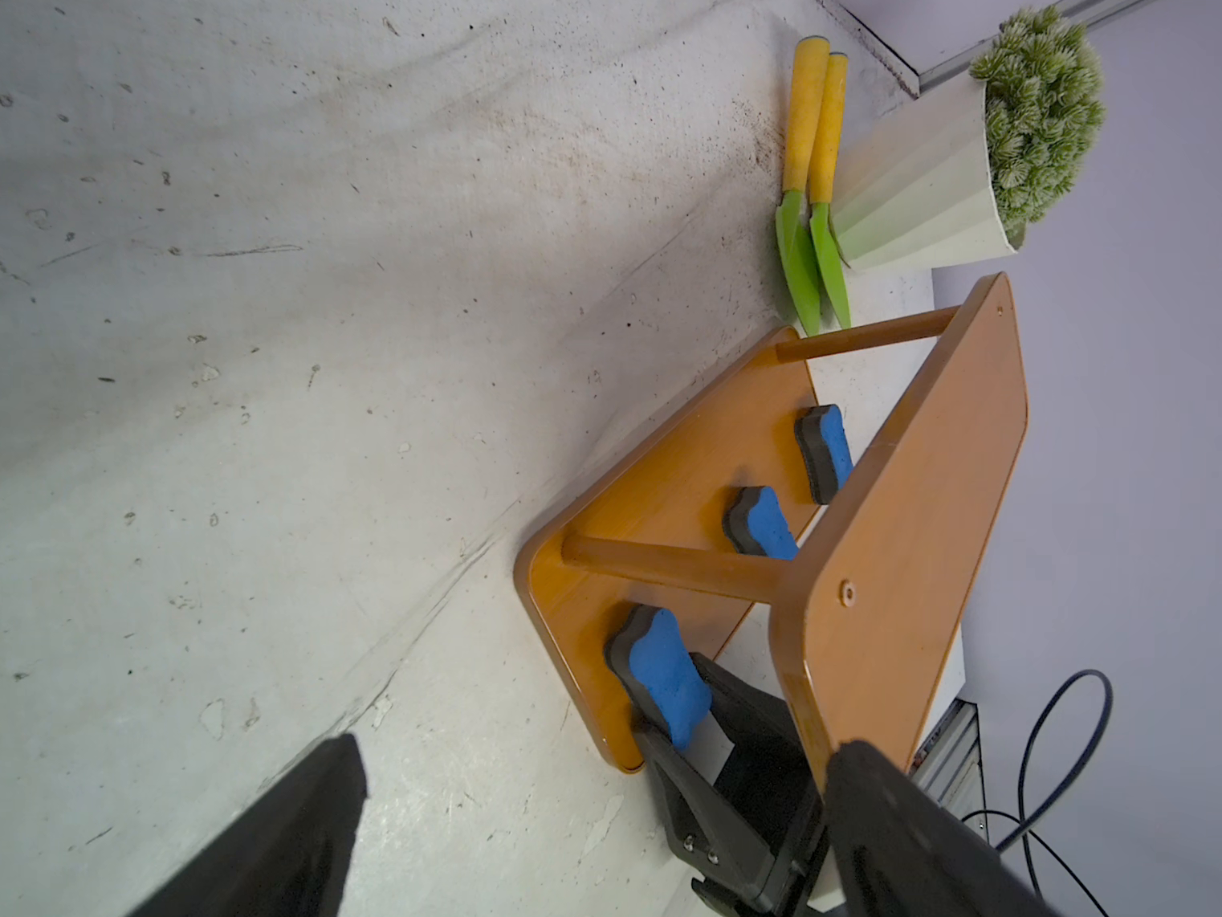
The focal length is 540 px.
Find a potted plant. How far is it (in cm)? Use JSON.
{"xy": [960, 168], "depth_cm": 39.2}
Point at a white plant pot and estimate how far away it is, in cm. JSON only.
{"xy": [912, 215], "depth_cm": 42.8}
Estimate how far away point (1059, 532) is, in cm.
61.9
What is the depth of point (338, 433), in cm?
20.7
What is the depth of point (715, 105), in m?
0.377
